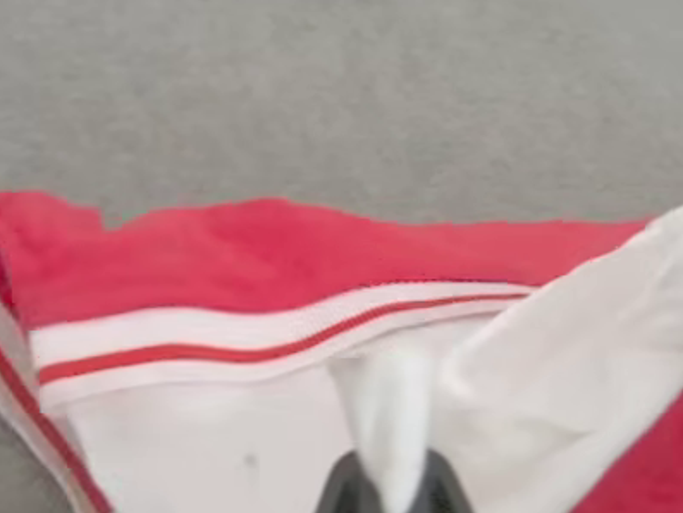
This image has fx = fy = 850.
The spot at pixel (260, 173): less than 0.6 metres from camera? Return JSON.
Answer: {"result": true}
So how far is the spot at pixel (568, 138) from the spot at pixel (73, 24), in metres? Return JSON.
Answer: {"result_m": 0.196}
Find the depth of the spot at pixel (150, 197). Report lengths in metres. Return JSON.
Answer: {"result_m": 0.251}
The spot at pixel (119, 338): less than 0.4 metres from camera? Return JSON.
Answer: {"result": true}
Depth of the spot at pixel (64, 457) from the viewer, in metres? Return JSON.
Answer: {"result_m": 0.195}
